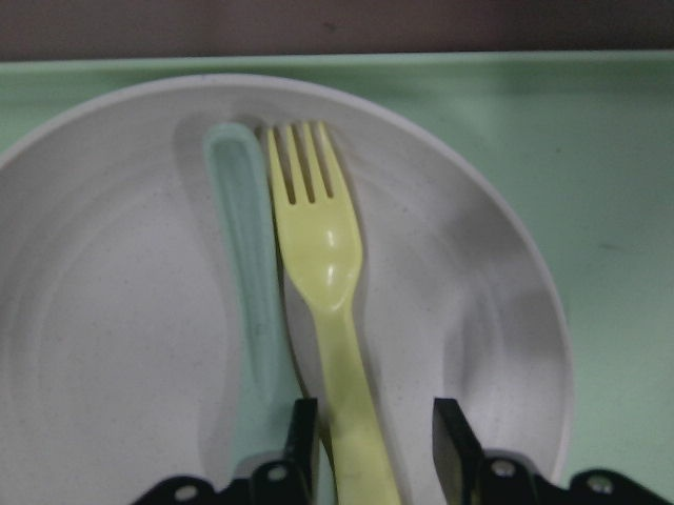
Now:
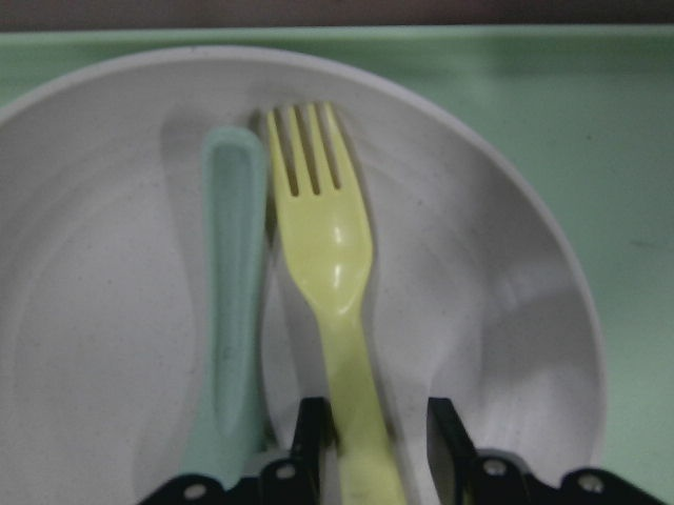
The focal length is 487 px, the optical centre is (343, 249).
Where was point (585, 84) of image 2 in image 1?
[553, 103]
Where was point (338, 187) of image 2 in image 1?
[331, 196]
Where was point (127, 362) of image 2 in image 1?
[142, 354]
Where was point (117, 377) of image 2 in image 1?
[132, 368]
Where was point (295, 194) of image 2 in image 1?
[292, 202]
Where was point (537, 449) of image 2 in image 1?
[515, 435]
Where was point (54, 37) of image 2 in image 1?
[79, 64]
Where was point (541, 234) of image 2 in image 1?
[512, 237]
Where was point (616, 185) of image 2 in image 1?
[584, 194]
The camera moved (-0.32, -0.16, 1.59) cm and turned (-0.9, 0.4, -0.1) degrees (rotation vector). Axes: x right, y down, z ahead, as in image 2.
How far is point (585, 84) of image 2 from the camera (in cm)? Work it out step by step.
Match in image 1: (553, 103)
Lens distortion: small
With the camera's turn undone = (553, 103) rotated by (0.9, -0.4, 0.1) degrees = (550, 95)
Disparity in x = 550 − 585 = -35 px
Pixels from centre = 550 − 343 = 207 px
Depth = (focal length × move right − pixels from centre × move ahead) ÷ disparity = (487 × (-0.32) − 207 × 1.59) ÷ (-35) = (-155.84 − 329.13) ÷ (-35) = -484.97 ÷ (-35) = 13.9 cm
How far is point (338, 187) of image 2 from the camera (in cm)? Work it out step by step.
Match in image 1: (331, 196)
Lens distortion: small
With the camera's turn undone = (331, 196) rotated by (0.9, -0.4, 0.1) degrees = (328, 188)
Disparity in x = 328 − 338 = -10 px
Pixels from centre = 328 − 343 = -15 px
Depth = (focal length × move right − pixels from centre × move ahead) ÷ disparity = (487 × (-0.32) − (-15) × 1.59) ÷ (-10) = (-155.84 − (-23.85)) ÷ (-10) = -131.99 ÷ (-10) = 13.2 cm
